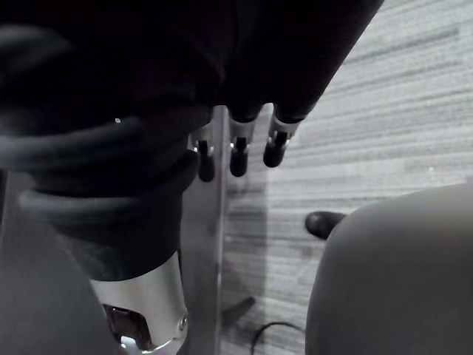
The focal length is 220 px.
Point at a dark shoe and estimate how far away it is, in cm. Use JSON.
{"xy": [321, 222], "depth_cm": 55.2}
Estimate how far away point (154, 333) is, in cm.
9.8
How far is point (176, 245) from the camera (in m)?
0.084
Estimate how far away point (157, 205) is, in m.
0.064
